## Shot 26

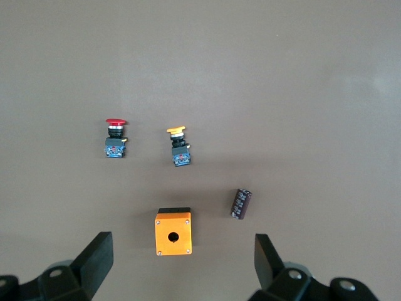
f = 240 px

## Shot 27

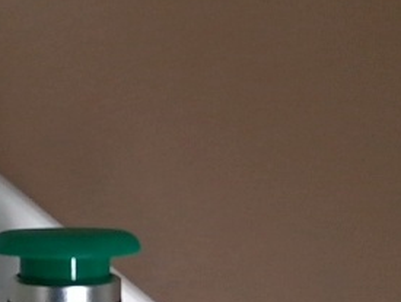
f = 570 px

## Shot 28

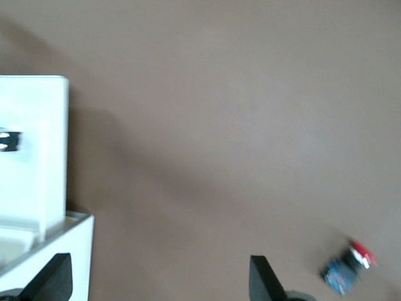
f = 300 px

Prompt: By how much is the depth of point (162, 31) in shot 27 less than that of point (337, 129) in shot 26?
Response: 19.2cm

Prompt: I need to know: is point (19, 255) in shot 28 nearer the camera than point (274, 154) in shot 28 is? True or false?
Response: true

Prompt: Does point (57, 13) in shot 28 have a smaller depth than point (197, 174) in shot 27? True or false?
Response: false

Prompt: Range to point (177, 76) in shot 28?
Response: 48.9cm

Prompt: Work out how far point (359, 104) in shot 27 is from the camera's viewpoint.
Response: 37.5cm

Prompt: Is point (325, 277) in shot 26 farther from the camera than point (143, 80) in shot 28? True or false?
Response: true

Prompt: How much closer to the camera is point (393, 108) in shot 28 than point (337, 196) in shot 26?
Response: 8.8cm

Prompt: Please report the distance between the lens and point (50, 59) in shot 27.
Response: 31.9cm

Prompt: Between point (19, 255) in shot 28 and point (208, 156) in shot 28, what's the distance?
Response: 29.6cm

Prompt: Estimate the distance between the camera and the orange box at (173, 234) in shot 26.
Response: 50.4cm

